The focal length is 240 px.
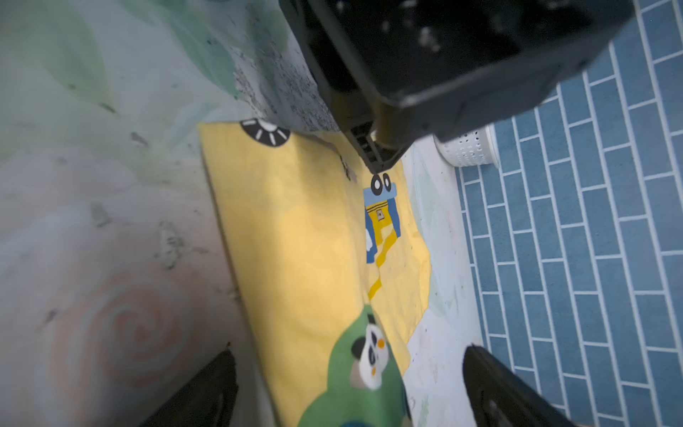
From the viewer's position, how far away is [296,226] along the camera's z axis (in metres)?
0.095

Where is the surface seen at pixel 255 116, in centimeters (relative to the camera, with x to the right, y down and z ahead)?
(-4.8, -5.2, 12.9)

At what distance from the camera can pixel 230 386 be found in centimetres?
9.2

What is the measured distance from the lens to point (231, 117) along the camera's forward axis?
0.118 m

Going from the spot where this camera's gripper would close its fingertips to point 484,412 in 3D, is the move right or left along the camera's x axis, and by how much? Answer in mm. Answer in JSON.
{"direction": "right", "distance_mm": 49}

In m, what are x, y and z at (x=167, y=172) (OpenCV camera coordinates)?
(-0.068, -0.017, 0.092)

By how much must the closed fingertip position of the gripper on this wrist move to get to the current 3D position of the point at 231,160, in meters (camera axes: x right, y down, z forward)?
(-0.046, -0.073, 0.001)

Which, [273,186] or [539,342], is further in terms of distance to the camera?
[539,342]

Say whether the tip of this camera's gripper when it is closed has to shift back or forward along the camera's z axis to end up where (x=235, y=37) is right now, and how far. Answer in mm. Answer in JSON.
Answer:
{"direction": "forward", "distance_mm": 31}

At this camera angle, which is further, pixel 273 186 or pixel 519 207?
pixel 519 207

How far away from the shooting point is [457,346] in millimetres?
383

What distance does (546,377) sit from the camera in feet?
1.650

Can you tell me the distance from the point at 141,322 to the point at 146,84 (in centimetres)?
8.1

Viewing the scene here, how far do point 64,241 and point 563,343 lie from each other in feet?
2.347

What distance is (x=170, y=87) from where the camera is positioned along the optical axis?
9.8 cm

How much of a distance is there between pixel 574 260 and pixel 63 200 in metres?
0.696

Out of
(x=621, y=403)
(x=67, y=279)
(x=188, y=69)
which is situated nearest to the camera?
(x=67, y=279)

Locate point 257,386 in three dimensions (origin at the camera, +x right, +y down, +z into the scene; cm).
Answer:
(-3.9, 6.9, 10.7)

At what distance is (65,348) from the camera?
66 mm

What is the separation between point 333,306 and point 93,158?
0.306 feet

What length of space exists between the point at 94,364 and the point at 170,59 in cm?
10.5

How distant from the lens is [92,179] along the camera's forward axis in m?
0.075

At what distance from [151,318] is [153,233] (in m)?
0.027

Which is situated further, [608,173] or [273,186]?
[608,173]

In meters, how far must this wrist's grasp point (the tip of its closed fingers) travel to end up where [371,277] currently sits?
0.089

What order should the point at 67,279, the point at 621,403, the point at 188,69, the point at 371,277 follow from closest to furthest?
the point at 67,279 < the point at 188,69 < the point at 371,277 < the point at 621,403

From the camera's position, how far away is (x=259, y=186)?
95mm
